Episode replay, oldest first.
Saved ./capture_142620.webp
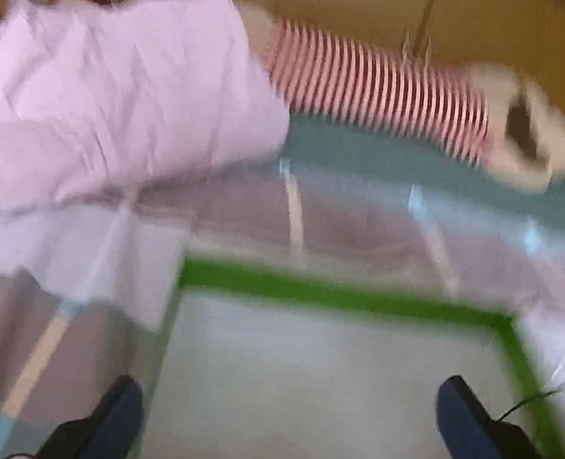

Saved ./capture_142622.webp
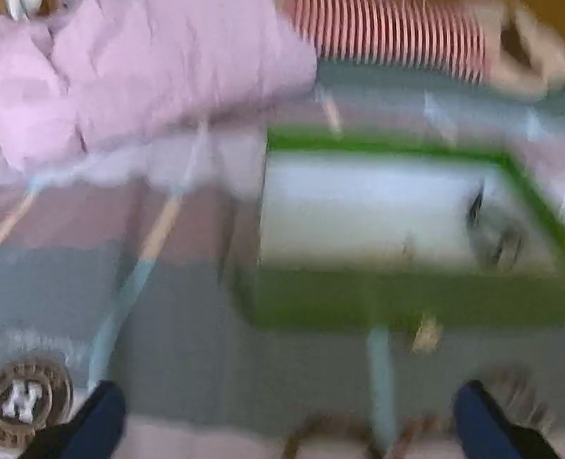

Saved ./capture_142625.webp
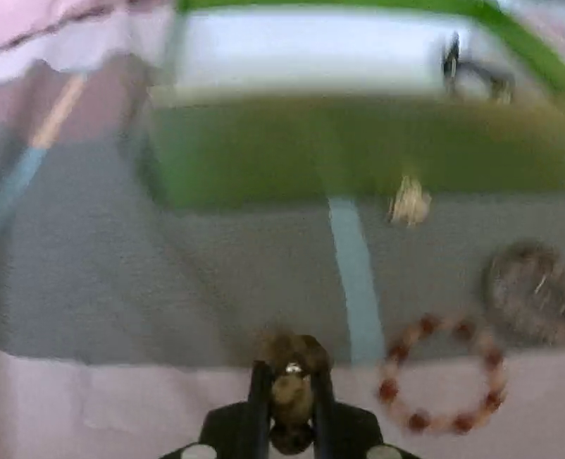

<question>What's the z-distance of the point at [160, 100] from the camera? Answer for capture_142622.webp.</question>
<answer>55.7 centimetres.</answer>
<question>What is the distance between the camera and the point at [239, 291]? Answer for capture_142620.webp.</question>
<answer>31.8 centimetres.</answer>
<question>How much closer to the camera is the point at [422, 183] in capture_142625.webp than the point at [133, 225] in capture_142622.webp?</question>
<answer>17.6 centimetres.</answer>
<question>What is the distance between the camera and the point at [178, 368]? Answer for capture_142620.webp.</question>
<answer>29.8 centimetres.</answer>
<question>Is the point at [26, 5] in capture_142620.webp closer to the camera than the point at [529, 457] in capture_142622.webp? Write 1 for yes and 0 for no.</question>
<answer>0</answer>
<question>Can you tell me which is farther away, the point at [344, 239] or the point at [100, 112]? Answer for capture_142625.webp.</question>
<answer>The point at [100, 112].</answer>
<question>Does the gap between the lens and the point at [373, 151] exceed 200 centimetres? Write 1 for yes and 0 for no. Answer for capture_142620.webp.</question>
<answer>0</answer>
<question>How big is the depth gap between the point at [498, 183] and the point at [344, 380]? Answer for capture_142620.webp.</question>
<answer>49.1 centimetres.</answer>
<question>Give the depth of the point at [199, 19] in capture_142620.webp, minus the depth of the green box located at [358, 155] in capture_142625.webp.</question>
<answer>36.4 centimetres.</answer>
